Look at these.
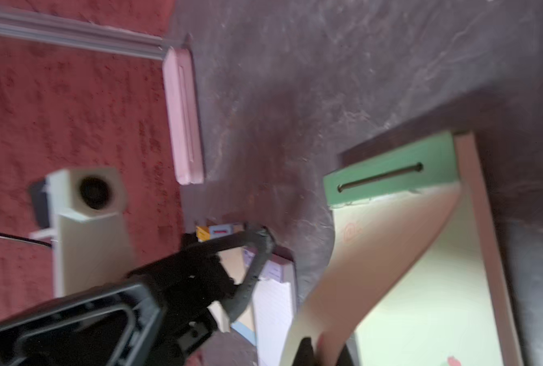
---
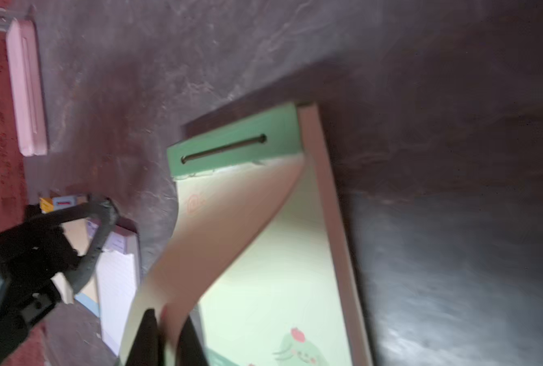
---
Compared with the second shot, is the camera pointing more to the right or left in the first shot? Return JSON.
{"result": "left"}
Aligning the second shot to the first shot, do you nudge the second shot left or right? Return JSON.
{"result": "right"}
